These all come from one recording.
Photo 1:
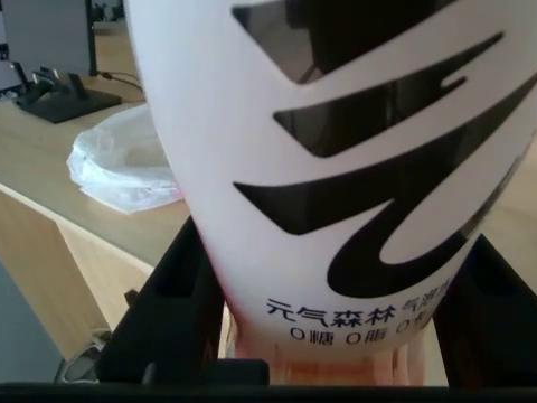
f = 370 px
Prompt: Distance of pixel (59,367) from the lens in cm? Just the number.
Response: 145

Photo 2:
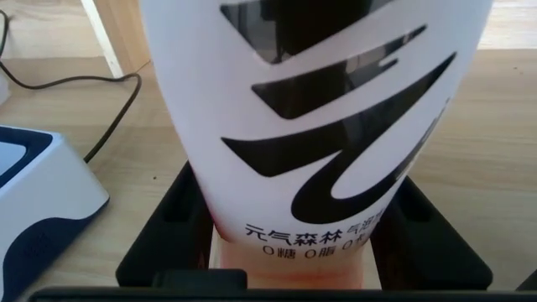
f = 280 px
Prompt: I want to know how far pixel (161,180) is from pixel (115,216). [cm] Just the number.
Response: 4

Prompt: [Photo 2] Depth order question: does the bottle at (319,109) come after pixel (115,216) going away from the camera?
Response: No.

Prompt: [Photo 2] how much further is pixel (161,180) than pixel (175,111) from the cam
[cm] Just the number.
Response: 18

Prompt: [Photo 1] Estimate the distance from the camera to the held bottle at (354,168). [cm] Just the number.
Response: 5

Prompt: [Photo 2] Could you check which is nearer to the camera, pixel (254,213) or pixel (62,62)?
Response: pixel (254,213)

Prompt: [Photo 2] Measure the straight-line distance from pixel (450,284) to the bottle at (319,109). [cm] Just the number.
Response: 5

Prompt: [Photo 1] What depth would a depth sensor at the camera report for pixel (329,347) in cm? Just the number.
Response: 8

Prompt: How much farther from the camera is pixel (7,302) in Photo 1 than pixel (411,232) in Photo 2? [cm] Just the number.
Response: 170

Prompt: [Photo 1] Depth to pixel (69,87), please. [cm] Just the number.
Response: 98

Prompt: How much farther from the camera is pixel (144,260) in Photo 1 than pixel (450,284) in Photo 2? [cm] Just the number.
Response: 35

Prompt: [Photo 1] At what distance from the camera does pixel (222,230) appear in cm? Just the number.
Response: 7

